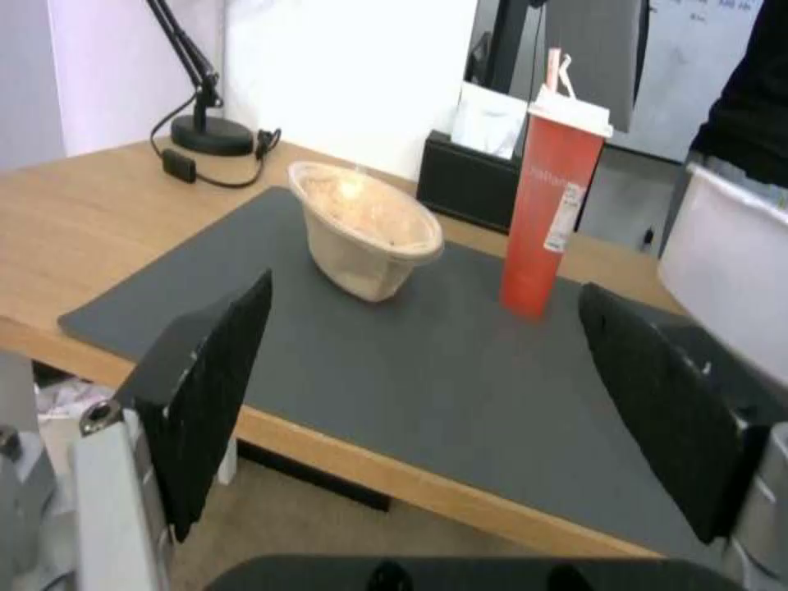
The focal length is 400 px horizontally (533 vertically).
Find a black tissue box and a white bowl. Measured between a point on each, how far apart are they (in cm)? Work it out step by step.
Black tissue box: pixel (469, 185), depth ≈ 70.3 cm
White bowl: pixel (357, 251), depth ≈ 37.8 cm
Difference in the image plane ≈ 20.2 cm
Depth difference = 70.3 - 37.8 = 32.5 cm
Total distance = √(difference in the image plane² + depth difference²) = √(20.2² + 32.5²) = 38.3 cm
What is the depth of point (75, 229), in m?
0.409
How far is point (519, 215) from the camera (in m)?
0.450
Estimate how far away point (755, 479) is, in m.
0.075
